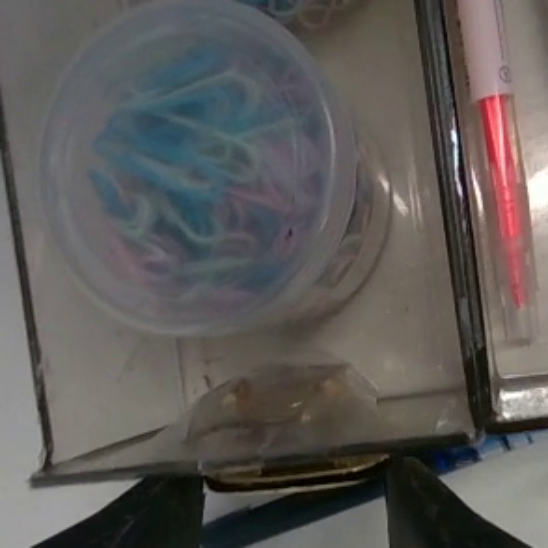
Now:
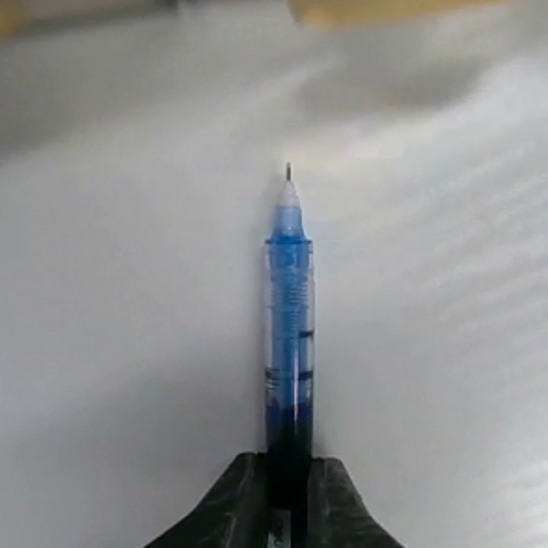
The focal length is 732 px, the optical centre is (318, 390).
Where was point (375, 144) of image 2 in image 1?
out of view
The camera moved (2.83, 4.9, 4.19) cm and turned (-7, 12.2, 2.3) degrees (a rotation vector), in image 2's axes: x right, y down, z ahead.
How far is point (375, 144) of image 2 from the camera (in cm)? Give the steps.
Match in image 1: out of view, so can't triangulate
Depth ≈ 13.9 cm
